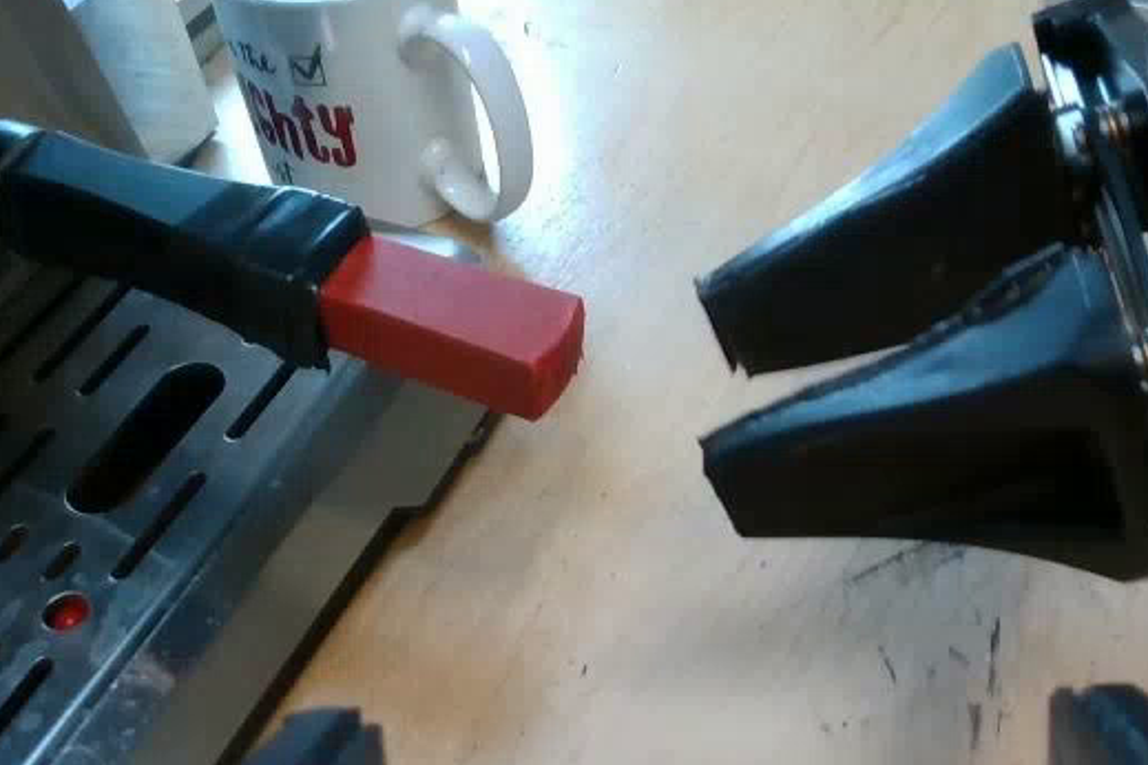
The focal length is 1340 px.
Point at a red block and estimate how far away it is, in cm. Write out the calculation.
Location: (456, 330)
Edges: (322, 287), (575, 366)
Apparent size = √((575 - 322)² + (366 - 287)²) = 265 px
Actual size ≈ 4.9 cm
Depth = focal length · actual size / apparent size = 1340 · 4.9 / 265 = 24.8 cm
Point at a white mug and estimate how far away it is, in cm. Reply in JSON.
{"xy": [368, 69], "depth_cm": 44.6}
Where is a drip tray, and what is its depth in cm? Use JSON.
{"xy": [91, 533], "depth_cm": 33.7}
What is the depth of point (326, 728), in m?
0.11
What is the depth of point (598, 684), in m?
0.37
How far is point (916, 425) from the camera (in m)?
0.21
